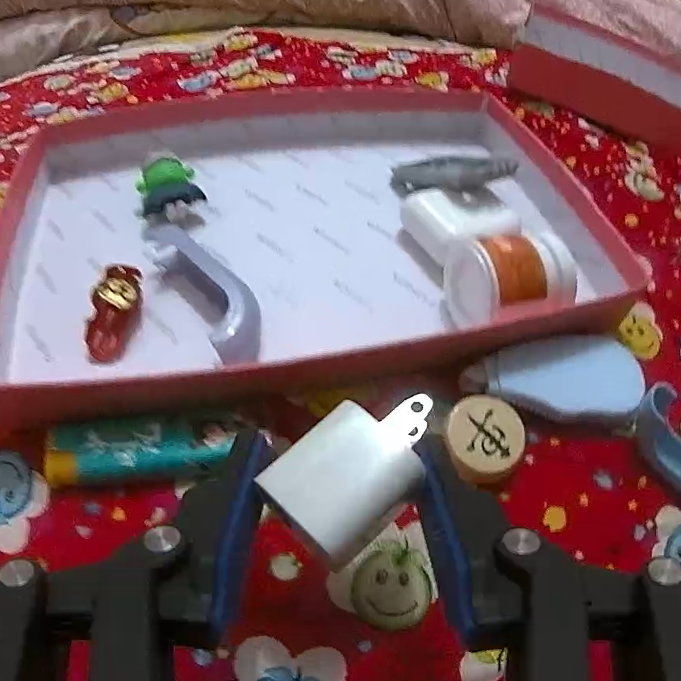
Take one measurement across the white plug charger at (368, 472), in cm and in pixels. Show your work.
Real size: about 2.5 cm
Opposite edges: (321, 420), (399, 505)
Apparent size = sqrt((399 - 321)^2 + (505 - 420)^2) = 115 px
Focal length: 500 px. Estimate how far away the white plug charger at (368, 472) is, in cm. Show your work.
Depth = focal length * real size / apparent size = 500 * 2.5 / 115 = 10.9 cm
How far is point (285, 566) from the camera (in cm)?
13.7
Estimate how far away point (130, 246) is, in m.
0.211
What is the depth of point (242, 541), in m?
0.086
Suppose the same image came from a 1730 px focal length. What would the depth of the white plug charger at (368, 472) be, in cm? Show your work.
Depth = focal length * real size / apparent size = 1730 * 2.5 / 115 = 37.6 cm
